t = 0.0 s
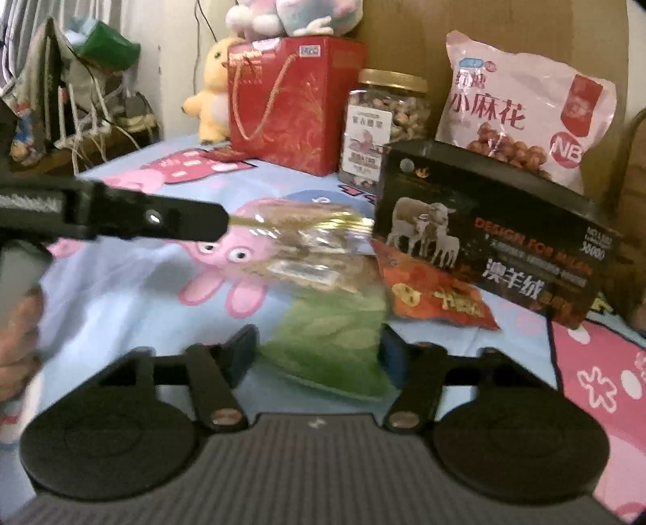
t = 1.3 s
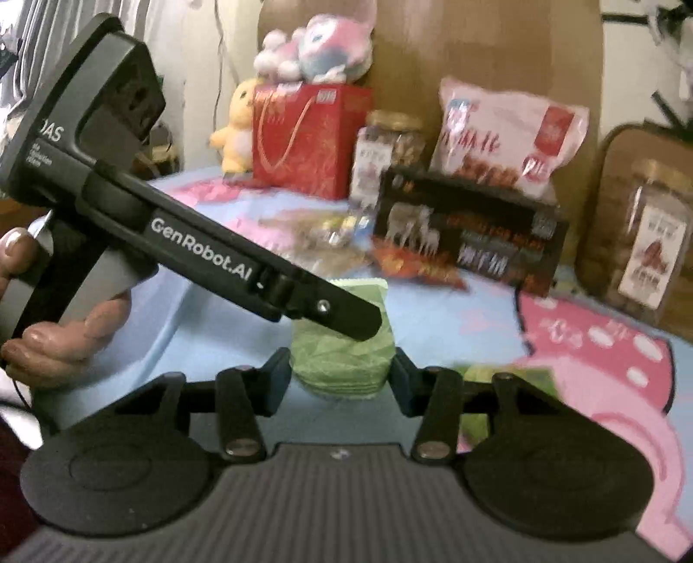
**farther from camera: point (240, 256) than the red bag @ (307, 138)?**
No

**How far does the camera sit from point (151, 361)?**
16.7 cm

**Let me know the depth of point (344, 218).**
29.1 cm

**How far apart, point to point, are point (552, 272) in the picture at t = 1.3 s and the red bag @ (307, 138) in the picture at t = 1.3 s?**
40.8 cm

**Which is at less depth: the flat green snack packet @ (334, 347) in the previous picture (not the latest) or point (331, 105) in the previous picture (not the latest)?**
The flat green snack packet @ (334, 347) in the previous picture (not the latest)

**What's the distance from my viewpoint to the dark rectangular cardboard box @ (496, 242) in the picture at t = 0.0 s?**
18.4 cm

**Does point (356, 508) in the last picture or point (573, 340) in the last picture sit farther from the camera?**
Point (573, 340) in the last picture

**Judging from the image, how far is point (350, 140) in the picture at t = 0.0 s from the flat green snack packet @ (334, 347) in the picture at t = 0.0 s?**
28.5 cm

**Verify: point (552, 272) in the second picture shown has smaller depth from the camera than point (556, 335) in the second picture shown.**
No

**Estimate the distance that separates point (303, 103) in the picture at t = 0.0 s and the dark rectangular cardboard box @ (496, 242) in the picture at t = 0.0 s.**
29.6 cm

